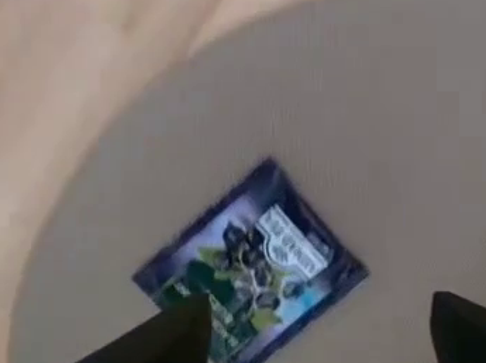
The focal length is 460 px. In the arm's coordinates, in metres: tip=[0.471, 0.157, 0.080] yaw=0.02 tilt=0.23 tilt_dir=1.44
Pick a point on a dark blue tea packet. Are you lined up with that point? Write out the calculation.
Dark blue tea packet: pixel (258, 255)
Going straight down, the gripper lands at: (301, 258)
Offset right in the picture ≈ -0.017 m
Offset up in the picture ≈ 0.001 m
Picture right, in the arm's axes = (cos(yaw), sin(yaw)) = (cos(0.02), sin(0.02)) = (1.000, 0.020)
Picture up, in the arm's axes = (-sin(yaw), cos(yaw)) = (-0.020, 1.000)
Move = offset right * picture right + offset up * picture up = -0.017 * (1.000, 0.020) + 0.001 * (-0.020, 1.000) = (-0.017, 0.001) m
New position = tip + move = (0.471, 0.157) + (-0.017, 0.001) = (0.454, 0.158) m
Distance to move = sqrt((-0.017)^2 + 0.001^2) = 0.017 m
Lined up (within 0.02 m)? 0.017 < 0.02, so yes
